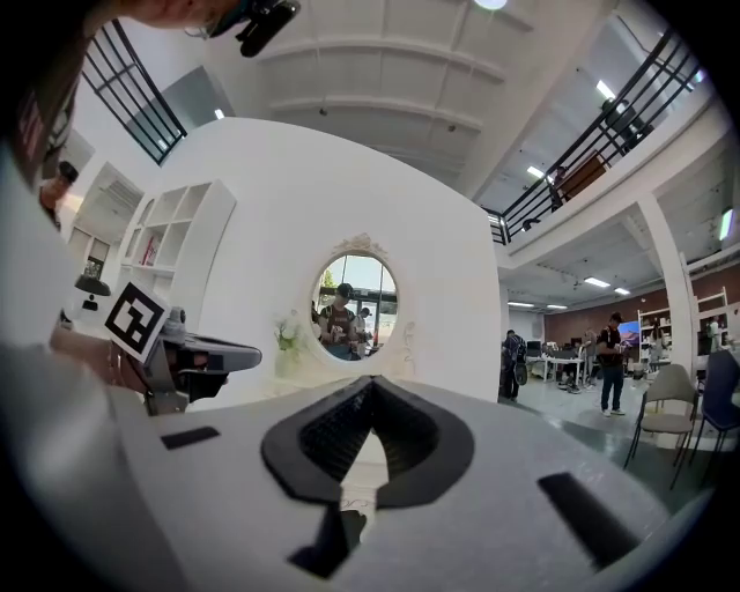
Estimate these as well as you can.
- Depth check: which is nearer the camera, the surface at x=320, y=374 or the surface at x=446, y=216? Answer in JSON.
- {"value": "surface at x=320, y=374"}
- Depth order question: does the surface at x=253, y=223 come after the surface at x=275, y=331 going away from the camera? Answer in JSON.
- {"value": true}
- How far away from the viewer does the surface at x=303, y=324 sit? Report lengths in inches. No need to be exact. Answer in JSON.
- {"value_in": 32}
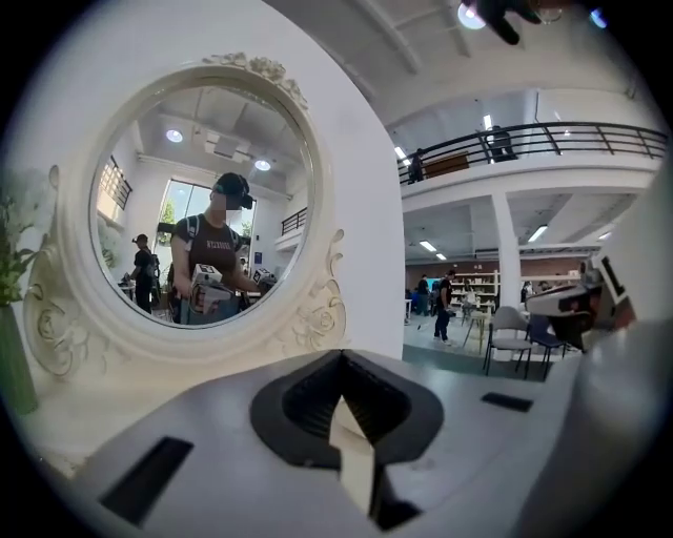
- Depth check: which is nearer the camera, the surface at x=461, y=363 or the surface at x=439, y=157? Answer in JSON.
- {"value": "surface at x=461, y=363"}
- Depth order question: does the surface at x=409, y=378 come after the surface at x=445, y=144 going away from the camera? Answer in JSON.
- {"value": false}
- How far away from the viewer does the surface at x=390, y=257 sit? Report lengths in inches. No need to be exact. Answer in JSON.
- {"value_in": 29}
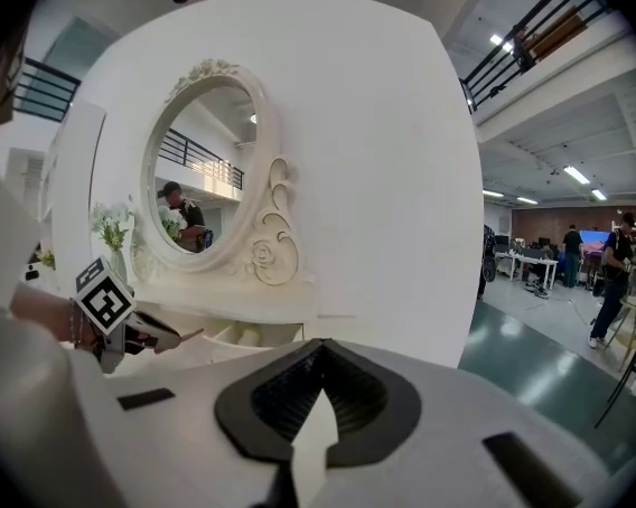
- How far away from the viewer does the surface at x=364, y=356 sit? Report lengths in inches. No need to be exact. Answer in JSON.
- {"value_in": 3}
